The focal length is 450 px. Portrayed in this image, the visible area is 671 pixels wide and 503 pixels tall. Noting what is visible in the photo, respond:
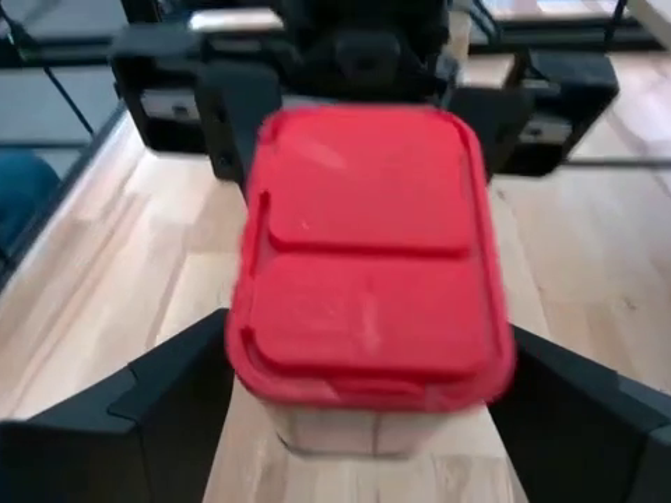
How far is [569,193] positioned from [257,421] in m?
0.32

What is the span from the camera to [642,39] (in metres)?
0.57

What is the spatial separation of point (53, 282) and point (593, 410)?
0.38m

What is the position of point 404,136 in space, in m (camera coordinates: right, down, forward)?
(0.014, -0.024, 0.095)

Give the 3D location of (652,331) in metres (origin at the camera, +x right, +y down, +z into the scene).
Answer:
(0.205, 0.052, 0.302)

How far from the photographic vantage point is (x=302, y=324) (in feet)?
0.24

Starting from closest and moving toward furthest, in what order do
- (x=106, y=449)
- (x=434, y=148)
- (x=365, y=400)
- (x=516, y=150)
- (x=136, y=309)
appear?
(x=106, y=449) → (x=365, y=400) → (x=434, y=148) → (x=516, y=150) → (x=136, y=309)

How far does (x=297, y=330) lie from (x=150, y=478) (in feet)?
0.10

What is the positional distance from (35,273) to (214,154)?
270 millimetres

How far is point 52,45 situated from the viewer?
0.64 metres

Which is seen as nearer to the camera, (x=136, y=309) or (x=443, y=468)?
(x=443, y=468)

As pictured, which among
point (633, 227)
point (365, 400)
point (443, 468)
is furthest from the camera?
point (633, 227)

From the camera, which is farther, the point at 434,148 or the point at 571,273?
the point at 571,273

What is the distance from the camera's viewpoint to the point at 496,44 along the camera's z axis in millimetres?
572

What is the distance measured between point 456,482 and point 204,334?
0.682 feet

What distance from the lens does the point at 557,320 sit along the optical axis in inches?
12.20

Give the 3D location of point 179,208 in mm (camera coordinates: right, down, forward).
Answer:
(-141, -38, 402)

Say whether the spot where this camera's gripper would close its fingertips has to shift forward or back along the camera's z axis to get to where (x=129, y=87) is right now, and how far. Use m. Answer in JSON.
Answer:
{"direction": "forward", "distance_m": 0.056}

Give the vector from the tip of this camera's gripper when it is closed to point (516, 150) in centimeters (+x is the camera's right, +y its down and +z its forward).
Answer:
(7.2, -6.2, 8.8)

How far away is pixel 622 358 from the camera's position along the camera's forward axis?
0.29 m

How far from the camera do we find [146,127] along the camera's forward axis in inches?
7.27

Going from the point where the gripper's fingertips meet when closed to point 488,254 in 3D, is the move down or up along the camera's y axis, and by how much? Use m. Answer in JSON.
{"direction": "up", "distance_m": 0.018}

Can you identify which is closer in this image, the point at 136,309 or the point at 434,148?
the point at 434,148

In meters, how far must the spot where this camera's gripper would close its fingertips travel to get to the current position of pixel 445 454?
0.18

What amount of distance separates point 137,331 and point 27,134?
202.8cm

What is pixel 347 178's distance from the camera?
8.9 cm

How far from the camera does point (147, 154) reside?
462mm
